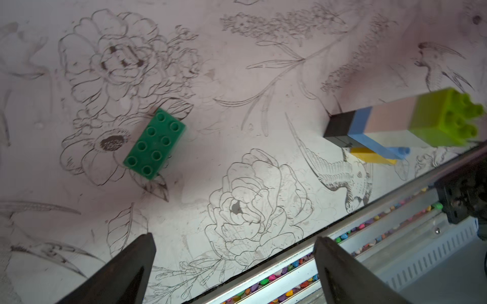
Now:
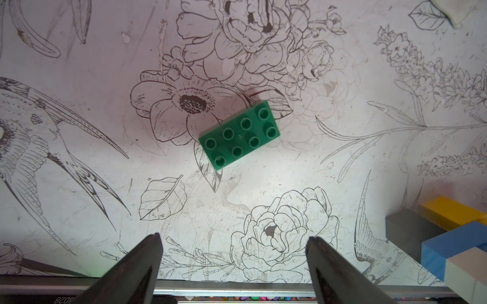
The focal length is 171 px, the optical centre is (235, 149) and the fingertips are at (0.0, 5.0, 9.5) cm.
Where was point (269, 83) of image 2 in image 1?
[163, 96]
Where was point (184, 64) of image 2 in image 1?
[91, 118]
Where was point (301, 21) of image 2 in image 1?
[161, 45]
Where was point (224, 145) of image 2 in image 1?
[144, 156]
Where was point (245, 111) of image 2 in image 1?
[149, 123]
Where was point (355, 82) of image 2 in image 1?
[227, 61]
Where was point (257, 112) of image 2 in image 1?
[156, 119]
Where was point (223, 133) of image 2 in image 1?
[137, 148]
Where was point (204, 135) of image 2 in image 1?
[125, 158]
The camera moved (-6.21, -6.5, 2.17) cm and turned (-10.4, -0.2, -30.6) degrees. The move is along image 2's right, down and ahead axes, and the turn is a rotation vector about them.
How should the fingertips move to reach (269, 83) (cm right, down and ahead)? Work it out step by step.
In image 1: (163, 96)
Lens distortion: small
Without the rotation = (163, 96) rotated by (10.4, 0.2, 30.6) degrees = (206, 28)
Shift in x = 206 − 269 = -63 px
Pixels from centre = 206 − 235 = -29 px
Depth = (focal length × move right − pixels from centre × move ahead) / shift = (171 × (-6.21) − (-29) × 2.17) / (-63) = (-1061.91 − (-62.93)) / (-63) = -998.98 / (-63) = 15.9 cm
Right of the camera ≈ 3.2 cm
Down from the camera ≈ -5.7 cm
Offset = (right, down, depth) − fingertips = (3.2, -5.7, 15.9) − (0.0, 5.0, 9.5) = (3.2, -10.7, 6.4) cm
Would closing now pinch that exact spot? no
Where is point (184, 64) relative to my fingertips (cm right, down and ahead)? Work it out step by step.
In image 1: (91, 118)
Lens distortion: small
Without the rotation = (91, 118) rotated by (10.4, 0.2, 30.6) degrees = (126, 9)
Shift in x = 126 − 184 = -58 px
Pixels from centre = 126 − 235 = -109 px
Depth = (focal length × move right − pixels from centre × move ahead) / shift = (171 × (-6.21) − (-109) × 2.17) / (-58) = (-1061.91 − (-236.53)) / (-58) = -825.38 / (-58) = 14.2 cm
Right of the camera ≈ -4.3 cm
Down from the camera ≈ -6.6 cm
Offset = (right, down, depth) − fingertips = (-4.3, -6.6, 14.2) − (0.0, 5.0, 9.5) = (-4.3, -11.6, 4.7) cm
Would closing now pinch that exact spot? no
